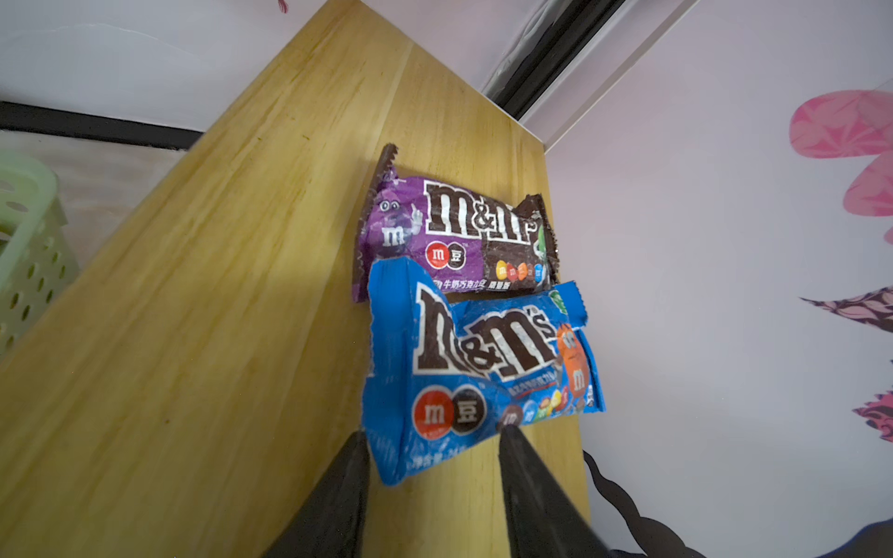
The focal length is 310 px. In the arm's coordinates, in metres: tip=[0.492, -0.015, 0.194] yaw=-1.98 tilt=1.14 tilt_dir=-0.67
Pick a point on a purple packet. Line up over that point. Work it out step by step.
Purple packet: pixel (482, 245)
Spot straight below the gripper: (430, 443)
Offset right in the image ≈ 0.027 m
Offset up in the image ≈ 0.079 m
Image right, in the arm's axes = (cos(yaw), sin(yaw)) = (cos(-1.98), sin(-1.98)) = (-0.398, -0.917)
Image up, in the arm's axes = (-sin(yaw), cos(yaw)) = (0.917, -0.398)
Move = offset right × image right + offset up × image up = 0.027 × (-0.398, -0.917) + 0.079 × (0.917, -0.398) = (0.062, -0.056) m
New position = tip + move = (0.492, -0.015) + (0.062, -0.056) = (0.554, -0.071) m
Length of the move = √(0.062² + (-0.056)²) = 0.084 m
Lined up already (within 0.02 m)? 0.084 ≥ 0.02, so no
